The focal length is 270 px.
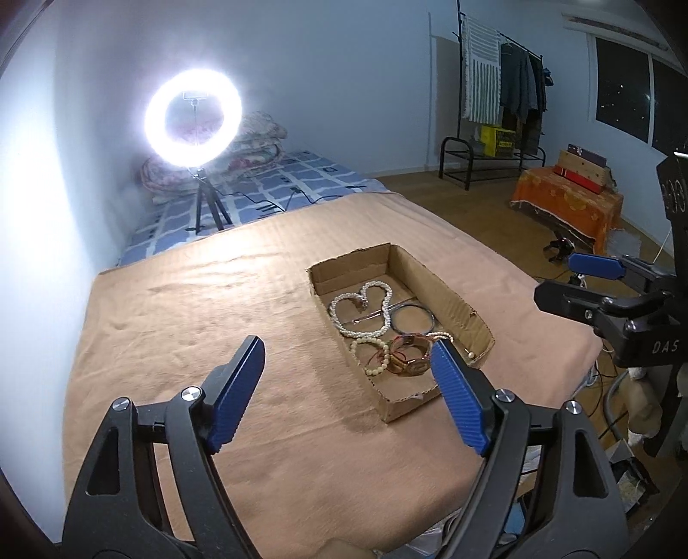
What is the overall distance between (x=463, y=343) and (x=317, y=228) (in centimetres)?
45.7

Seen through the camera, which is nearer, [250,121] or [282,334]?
[282,334]

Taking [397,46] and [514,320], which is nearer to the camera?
[514,320]

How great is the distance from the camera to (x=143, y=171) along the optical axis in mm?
881

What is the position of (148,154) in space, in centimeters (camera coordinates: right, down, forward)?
(-89.3, -53.1, 87.4)

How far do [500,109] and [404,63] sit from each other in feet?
3.275

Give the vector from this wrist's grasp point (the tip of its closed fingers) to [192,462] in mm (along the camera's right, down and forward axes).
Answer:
(-38, 14, -85)

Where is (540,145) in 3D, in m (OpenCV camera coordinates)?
(2.302, -1.474, 2.222)

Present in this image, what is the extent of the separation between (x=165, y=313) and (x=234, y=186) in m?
0.813

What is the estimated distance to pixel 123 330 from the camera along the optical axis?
38.1 centimetres

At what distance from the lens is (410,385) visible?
308 mm

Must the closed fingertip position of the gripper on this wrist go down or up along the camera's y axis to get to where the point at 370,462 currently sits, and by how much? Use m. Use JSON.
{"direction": "down", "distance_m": 0.176}

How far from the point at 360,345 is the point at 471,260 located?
330mm

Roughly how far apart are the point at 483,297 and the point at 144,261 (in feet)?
2.691

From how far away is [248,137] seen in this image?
1.065 metres

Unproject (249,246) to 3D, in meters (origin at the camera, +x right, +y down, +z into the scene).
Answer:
(-0.230, -0.058, 0.609)

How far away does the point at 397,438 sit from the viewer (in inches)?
10.08

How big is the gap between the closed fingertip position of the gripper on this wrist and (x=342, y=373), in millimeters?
228

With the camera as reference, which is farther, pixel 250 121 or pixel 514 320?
pixel 250 121

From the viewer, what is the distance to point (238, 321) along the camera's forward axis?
0.415 m

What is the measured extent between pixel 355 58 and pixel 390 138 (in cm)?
73.1

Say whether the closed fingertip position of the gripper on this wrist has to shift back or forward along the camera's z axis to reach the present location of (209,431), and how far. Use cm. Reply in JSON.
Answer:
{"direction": "back", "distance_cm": 6.8}

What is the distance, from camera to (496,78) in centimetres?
151.1

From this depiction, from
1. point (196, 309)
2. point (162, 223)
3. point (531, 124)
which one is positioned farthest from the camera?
point (531, 124)

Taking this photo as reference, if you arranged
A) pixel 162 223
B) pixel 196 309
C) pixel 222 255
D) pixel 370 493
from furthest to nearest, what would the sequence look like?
pixel 162 223, pixel 222 255, pixel 196 309, pixel 370 493

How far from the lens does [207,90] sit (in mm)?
506

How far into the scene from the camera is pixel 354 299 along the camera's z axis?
43.7 centimetres
